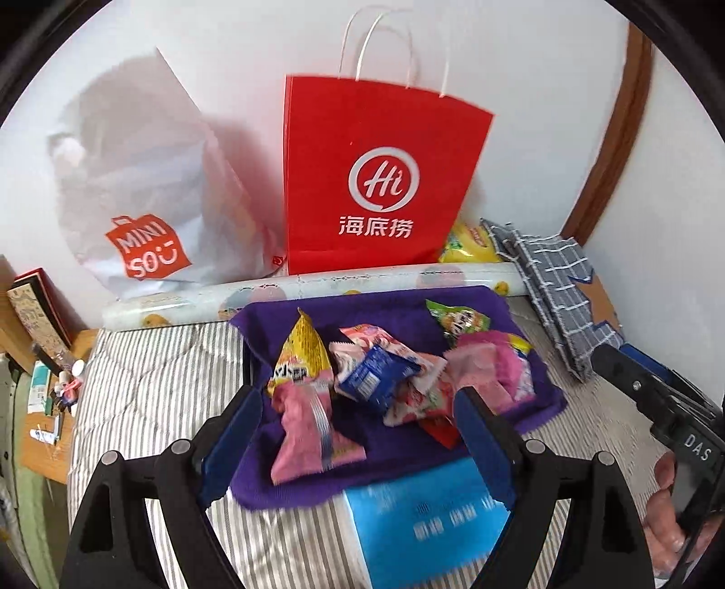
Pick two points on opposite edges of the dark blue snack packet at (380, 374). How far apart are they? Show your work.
Physical span ≈ 5.6 cm
Opposite edges: (359, 401), (397, 355)
Apparent span = √((397 − 359)² + (401 − 355)²) = 60 px
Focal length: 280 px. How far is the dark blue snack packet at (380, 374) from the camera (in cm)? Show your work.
Distance = focal length × physical span / apparent span = 280 × 5.6 / 60 = 26.1 cm
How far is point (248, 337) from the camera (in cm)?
26.3
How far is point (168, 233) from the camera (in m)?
0.233
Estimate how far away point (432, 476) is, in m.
0.174
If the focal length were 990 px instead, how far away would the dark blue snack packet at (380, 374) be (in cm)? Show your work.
Distance = focal length × physical span / apparent span = 990 × 5.6 / 60 = 92.4 cm
